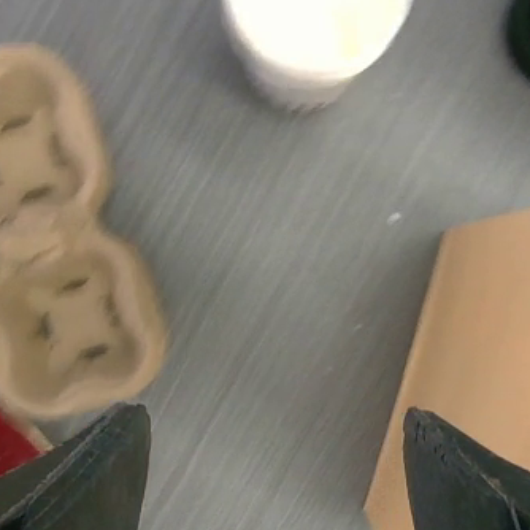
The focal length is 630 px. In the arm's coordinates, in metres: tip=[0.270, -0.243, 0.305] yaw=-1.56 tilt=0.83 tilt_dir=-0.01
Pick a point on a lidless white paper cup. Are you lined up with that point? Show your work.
Lidless white paper cup: at (310, 19)
Where the gripper would land if lowered vertically: (265, 346)
Offset right in the image ≈ 0.020 m
Offset up in the image ≈ 0.165 m
Image right, in the arm's axes = (cos(yaw), sin(yaw)) = (cos(-1.56), sin(-1.56)) = (0.011, -1.000)
Image up, in the arm's axes = (-sin(yaw), cos(yaw)) = (1.000, 0.011)
Move = offset right × image right + offset up × image up = 0.020 × (0.011, -1.000) + 0.165 × (1.000, 0.011) = (0.165, -0.018) m
New position = tip + move = (0.270, -0.243) + (0.165, -0.018) = (0.435, -0.261) m
Distance to move = √(0.165² + (-0.018)²) = 0.166 m
Lined up (within 0.02 m)? 0.166 ≥ 0.02, so no
